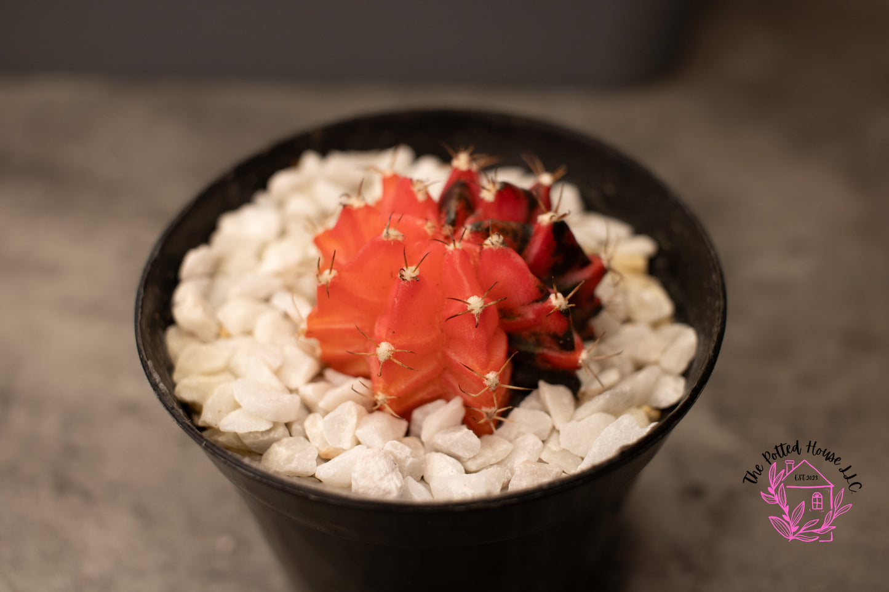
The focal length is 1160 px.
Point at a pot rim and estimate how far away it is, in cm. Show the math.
Pixel: (467, 503)
Endpoints: (139, 356), (725, 312)
Span in the image = sqrt((725 - 139)^2 + (356 - 312)^2) = 588 px
True span ≈ 7.5 cm
Depth = focal length * true span / span in the image = 1160 * 7.5 / 588 = 14.8 cm
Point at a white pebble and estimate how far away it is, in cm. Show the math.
Pixel: (622, 394)
Endpoints: (574, 418), (661, 374)
Span in the image = sqrt((661 - 574)^2 + (418 - 374)^2) = 97 px
True span ≈ 1.4 cm
Depth = focal length * true span / span in the image = 1160 * 1.4 / 97 = 16.7 cm
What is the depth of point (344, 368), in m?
0.167
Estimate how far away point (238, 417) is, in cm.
16.0
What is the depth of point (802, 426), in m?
0.225
